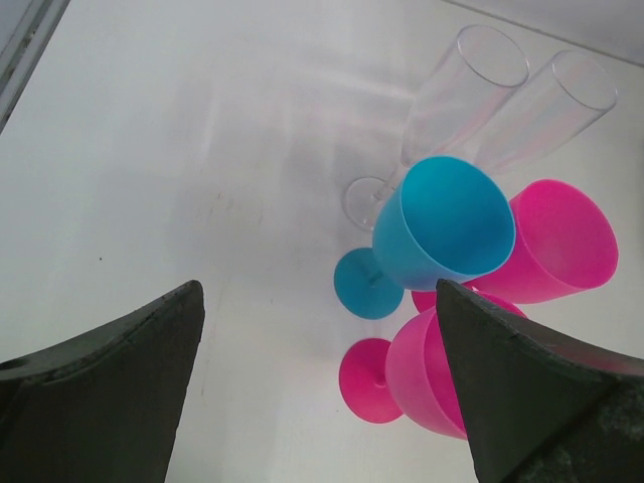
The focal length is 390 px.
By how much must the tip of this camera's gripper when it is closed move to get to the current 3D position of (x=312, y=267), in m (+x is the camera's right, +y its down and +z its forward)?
(-0.010, 0.006, 0.238)

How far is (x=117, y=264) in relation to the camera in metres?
0.34

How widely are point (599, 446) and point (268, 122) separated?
1.396 ft

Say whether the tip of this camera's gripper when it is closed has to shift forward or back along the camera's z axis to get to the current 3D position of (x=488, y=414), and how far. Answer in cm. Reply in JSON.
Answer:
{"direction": "back", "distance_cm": 4.5}

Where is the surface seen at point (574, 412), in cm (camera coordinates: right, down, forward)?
(4.4, 3.0, 6.8)

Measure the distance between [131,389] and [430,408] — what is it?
0.16 m

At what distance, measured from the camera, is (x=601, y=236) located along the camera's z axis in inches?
11.15

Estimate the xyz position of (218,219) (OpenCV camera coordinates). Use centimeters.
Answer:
(-10.3, -2.2, 38.1)

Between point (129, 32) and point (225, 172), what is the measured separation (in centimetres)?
20.6

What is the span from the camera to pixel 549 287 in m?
0.26

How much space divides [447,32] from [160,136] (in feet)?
1.49

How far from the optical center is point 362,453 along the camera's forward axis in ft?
1.10

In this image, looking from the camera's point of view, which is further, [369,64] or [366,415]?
[369,64]

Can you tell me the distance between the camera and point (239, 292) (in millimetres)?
359

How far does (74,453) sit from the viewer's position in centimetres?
7.3

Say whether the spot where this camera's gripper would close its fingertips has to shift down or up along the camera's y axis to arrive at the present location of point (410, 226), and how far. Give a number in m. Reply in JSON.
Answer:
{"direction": "up", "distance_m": 0.031}

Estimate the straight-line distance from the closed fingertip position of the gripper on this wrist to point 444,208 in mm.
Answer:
180

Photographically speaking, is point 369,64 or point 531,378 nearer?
point 531,378

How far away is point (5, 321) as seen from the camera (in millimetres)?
303

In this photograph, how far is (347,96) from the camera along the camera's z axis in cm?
48.5

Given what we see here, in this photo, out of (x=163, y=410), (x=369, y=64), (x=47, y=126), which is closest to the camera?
(x=163, y=410)

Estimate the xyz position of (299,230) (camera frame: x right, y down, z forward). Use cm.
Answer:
(-2.6, -1.1, 39.8)

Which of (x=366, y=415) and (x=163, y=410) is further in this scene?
(x=366, y=415)

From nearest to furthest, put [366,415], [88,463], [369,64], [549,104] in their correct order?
[88,463] → [549,104] → [366,415] → [369,64]

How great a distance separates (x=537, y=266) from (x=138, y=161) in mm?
359

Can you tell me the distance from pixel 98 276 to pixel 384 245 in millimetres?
246

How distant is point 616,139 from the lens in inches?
23.49
